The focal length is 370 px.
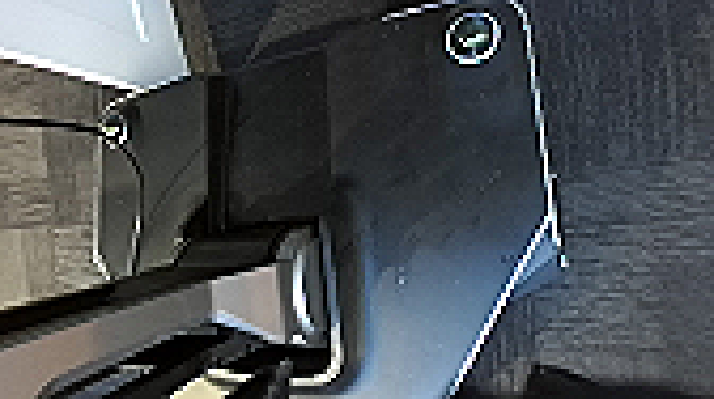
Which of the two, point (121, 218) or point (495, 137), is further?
point (121, 218)

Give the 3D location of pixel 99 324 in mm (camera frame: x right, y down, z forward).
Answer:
(-141, 70, 210)

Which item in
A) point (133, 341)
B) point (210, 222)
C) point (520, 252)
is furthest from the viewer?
point (210, 222)

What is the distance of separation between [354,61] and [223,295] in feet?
1.035

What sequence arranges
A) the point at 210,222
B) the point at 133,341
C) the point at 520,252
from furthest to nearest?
the point at 210,222, the point at 520,252, the point at 133,341

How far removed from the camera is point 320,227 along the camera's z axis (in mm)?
409

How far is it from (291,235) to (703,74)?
64.2cm

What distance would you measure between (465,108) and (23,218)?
1.318 m

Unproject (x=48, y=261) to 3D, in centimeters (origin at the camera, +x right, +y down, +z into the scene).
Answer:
(-87.4, 17.1, 107.8)

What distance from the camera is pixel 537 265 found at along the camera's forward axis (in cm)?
37.5

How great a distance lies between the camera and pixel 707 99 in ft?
1.777

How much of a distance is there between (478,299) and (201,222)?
0.362m

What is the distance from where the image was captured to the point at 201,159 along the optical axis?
0.530m

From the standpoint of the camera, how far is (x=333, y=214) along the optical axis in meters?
0.444

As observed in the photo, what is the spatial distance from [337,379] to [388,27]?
41.5cm

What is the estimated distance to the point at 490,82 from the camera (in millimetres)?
393

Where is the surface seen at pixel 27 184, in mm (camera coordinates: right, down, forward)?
(-949, -54, 1092)

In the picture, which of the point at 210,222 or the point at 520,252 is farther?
the point at 210,222

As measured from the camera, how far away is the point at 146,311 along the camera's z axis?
0.772 ft

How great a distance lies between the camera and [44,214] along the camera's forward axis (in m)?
1.077

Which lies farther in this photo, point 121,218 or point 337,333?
point 121,218

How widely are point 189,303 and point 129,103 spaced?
46.3 centimetres

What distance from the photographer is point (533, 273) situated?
38.5 centimetres
